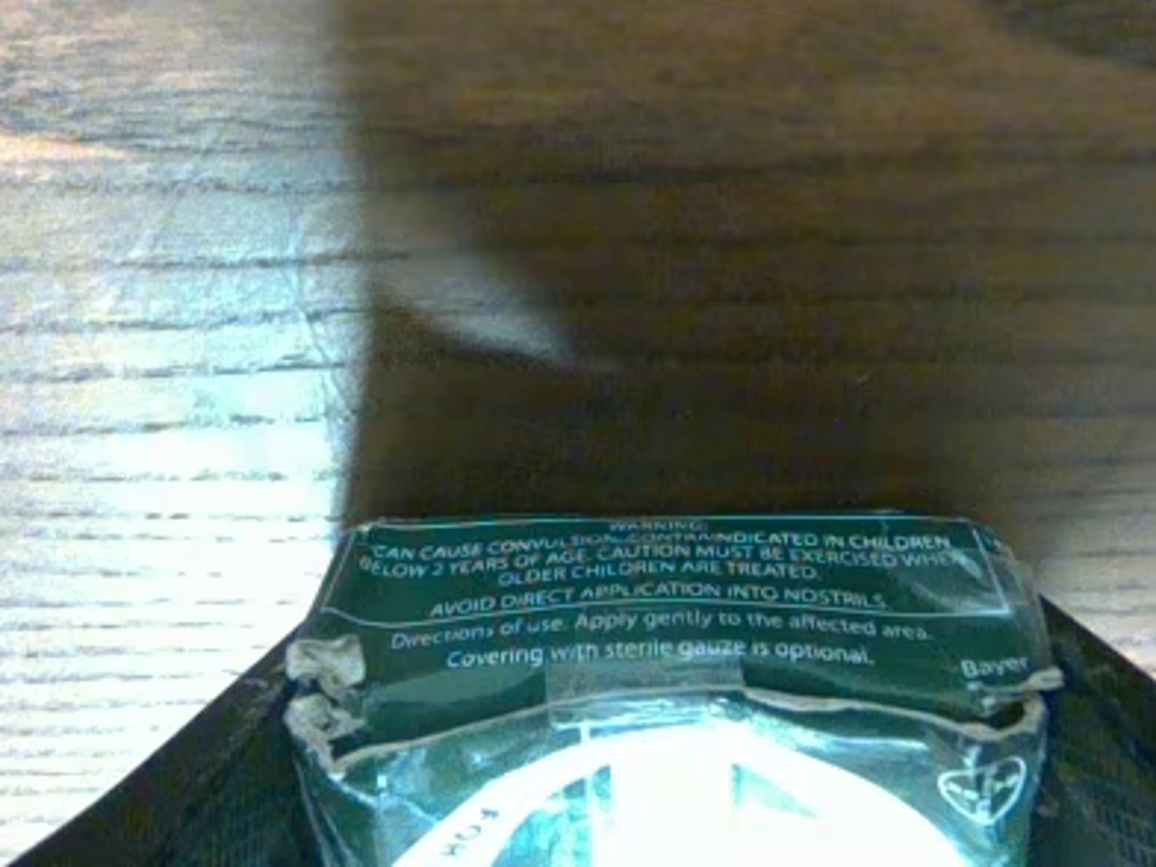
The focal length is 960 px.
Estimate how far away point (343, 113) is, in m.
0.079
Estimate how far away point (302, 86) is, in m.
0.078
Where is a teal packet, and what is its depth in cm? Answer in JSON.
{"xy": [603, 691], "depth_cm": 7.0}
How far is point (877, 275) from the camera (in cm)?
8.3
